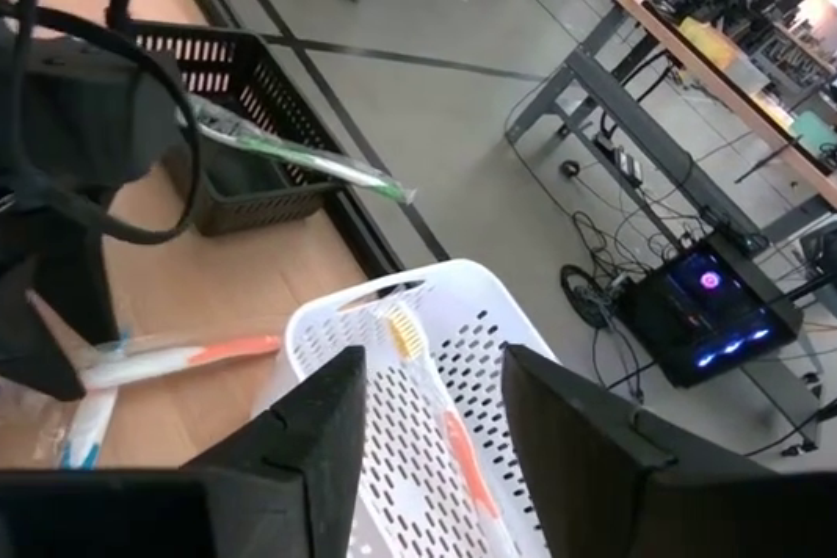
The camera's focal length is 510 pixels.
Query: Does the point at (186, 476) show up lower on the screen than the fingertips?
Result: yes
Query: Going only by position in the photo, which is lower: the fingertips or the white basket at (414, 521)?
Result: the white basket at (414, 521)
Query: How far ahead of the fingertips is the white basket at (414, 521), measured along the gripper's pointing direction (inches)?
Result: 4.6 in
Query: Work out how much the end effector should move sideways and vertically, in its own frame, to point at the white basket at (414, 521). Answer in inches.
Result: right: 0.2 in, then down: 6.5 in
